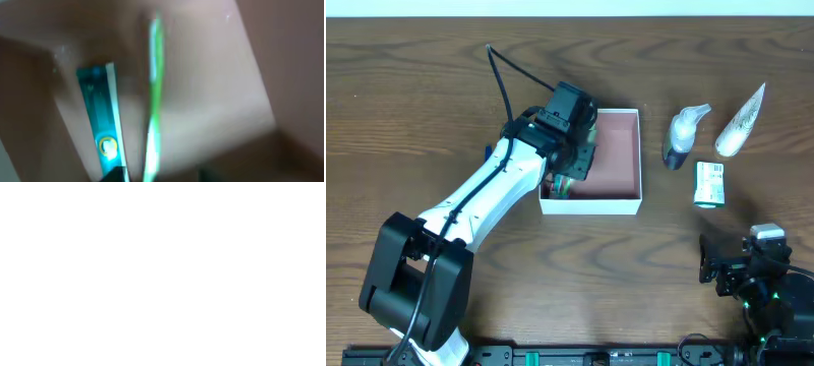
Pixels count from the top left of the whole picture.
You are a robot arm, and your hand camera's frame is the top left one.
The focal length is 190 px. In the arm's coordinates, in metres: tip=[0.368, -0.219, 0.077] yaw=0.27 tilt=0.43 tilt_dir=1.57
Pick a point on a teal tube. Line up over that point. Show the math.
Teal tube: pixel (101, 119)
Where the gripper would land: (144, 140)
Error right in the picture ≈ -0.037 m
Error up in the picture ≈ 0.020 m
Picture right, in the arm's axes = (cos(yaw), sin(yaw)) = (cos(0.27), sin(0.27)) = (0.964, 0.267)
Picture up, in the arm's axes = (-sin(yaw), cos(yaw)) = (-0.267, 0.964)
Move = error right × picture right + error up × picture up = -0.037 × (0.964, 0.267) + 0.020 × (-0.267, 0.964) = (-0.041, 0.009) m
New position = tip + move = (0.368, -0.219) + (-0.041, 0.009) = (0.327, -0.210) m
Distance to move = √((-0.041)² + 0.009²) = 0.042 m
Lined up already (within 0.02 m)? 0.042 ≥ 0.02, so no
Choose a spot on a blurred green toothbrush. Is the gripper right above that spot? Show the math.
Blurred green toothbrush: pixel (155, 101)
Where the gripper would land: (144, 140)
Error right in the picture ≈ 0.009 m
Error up in the picture ≈ 0.036 m
Picture right, in the arm's axes = (cos(yaw), sin(yaw)) = (cos(0.27), sin(0.27)) = (0.964, 0.267)
Picture up, in the arm's axes = (-sin(yaw), cos(yaw)) = (-0.267, 0.964)
Move = error right × picture right + error up × picture up = 0.009 × (0.964, 0.267) + 0.036 × (-0.267, 0.964) = (-0.001, 0.037) m
New position = tip + move = (0.368, -0.219) + (-0.001, 0.037) = (0.367, -0.182) m
Distance to move = √((-0.001)² + 0.037²) = 0.037 m
Lined up (within 0.02 m)? 0.037 ≥ 0.02, so no
